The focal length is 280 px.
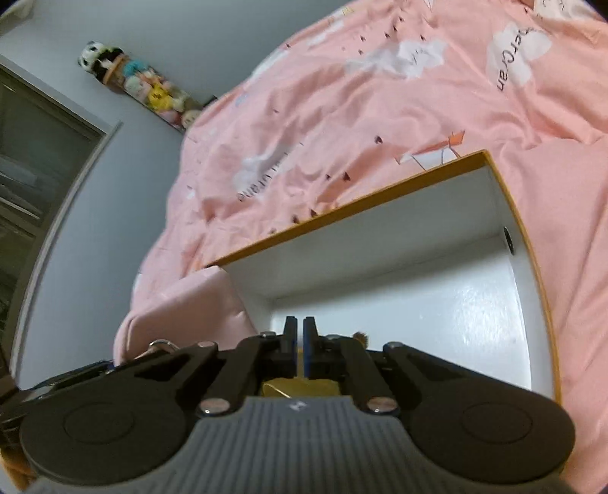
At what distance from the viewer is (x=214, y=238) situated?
0.538m

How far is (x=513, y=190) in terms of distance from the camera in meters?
0.205

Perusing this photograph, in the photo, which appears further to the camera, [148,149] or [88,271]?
[148,149]

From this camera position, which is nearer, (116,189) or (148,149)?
(116,189)

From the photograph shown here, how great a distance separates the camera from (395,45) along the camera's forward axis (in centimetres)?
45.3

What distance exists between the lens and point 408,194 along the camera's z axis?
18.8 cm

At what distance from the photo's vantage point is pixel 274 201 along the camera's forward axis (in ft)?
1.624

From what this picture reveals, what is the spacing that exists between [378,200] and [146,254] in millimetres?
1603

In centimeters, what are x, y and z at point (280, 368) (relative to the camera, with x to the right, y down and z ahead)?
(-0.6, 3.8, 9.1)

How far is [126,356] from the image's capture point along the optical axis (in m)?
0.167

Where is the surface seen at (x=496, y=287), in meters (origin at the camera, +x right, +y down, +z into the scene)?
(0.172, 0.027, 0.205)

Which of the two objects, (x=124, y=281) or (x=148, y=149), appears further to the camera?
(x=148, y=149)

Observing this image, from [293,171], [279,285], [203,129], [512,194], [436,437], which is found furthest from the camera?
[203,129]

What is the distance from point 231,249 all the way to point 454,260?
379 mm

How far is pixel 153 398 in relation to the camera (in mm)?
53

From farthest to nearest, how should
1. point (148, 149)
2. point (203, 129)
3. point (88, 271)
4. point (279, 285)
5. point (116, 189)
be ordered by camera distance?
1. point (148, 149)
2. point (116, 189)
3. point (88, 271)
4. point (203, 129)
5. point (279, 285)

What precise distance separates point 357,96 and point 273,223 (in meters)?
0.270

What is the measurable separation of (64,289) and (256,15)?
1.928 m

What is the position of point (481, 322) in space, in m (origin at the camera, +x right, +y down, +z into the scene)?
(0.156, 0.057, 0.203)

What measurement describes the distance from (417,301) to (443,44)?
0.498m

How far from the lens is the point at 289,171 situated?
0.466 metres

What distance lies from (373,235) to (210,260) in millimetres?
373

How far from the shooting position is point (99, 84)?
1.411 meters
